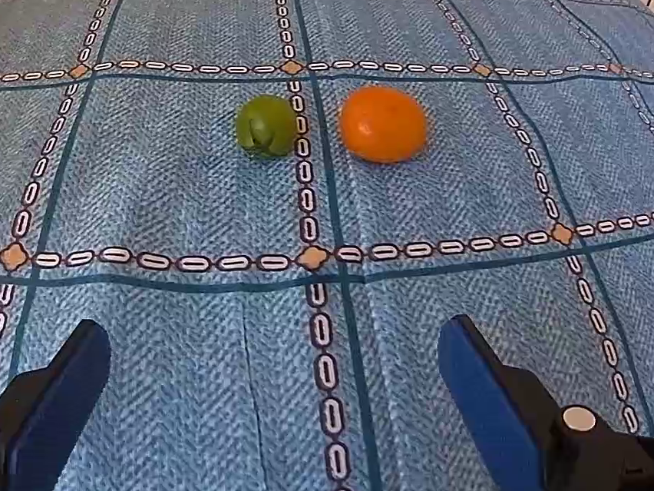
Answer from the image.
A person stands across from the camera looking straight at it. To that person, is the green fruit at pixel x=268, y=118 on the left or right side of the orange fruit at pixel x=383, y=126?
right
Would the claim 'the green fruit at pixel x=268, y=118 sits to the left of the orange fruit at pixel x=383, y=126 from the camera's view' be accurate?
yes
